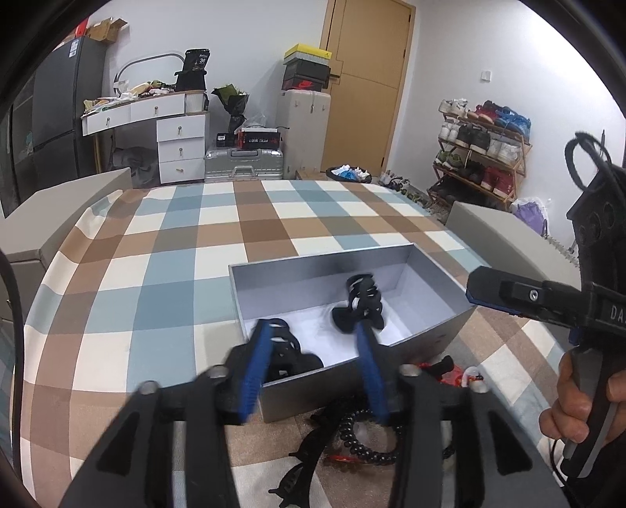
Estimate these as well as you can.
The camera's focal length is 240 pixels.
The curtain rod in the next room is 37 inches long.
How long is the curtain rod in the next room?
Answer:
It is 37 inches long.
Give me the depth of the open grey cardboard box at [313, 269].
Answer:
19.7 cm
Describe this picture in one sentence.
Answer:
A gripper reaches towards an open box with black items in it on a table with a checked cloth, in a room with a desk, a door and a shoe rack.
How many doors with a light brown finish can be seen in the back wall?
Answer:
There is one.
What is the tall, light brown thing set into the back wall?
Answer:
A door
